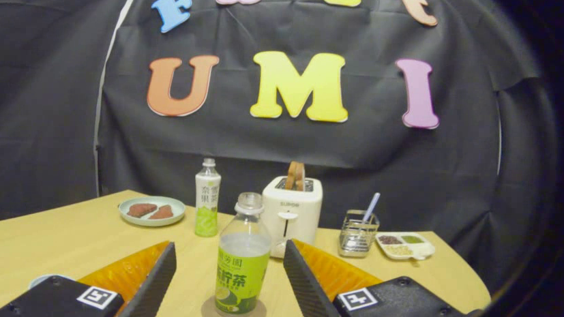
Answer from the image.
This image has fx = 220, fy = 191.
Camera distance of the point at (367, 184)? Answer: 680 mm
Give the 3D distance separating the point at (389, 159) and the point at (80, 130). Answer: 1248 mm
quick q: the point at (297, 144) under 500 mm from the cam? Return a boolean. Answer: false
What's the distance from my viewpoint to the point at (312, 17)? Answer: 670 mm
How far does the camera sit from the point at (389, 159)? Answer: 664 mm
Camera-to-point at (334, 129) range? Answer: 690 mm
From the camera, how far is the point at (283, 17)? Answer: 685 mm
